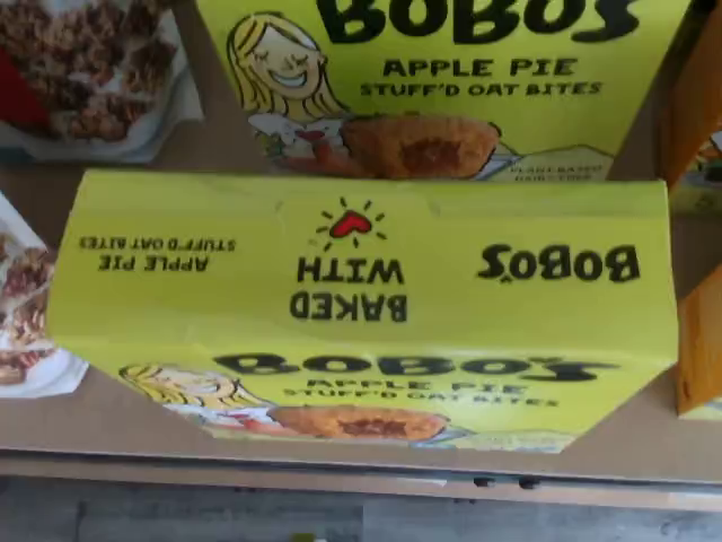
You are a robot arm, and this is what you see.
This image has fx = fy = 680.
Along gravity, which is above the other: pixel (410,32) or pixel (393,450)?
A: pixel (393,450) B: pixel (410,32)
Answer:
B
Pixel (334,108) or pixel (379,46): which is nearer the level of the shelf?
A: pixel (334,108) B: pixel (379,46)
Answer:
A
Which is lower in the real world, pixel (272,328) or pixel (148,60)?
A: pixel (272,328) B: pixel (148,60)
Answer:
B
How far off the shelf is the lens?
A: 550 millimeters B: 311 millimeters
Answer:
B
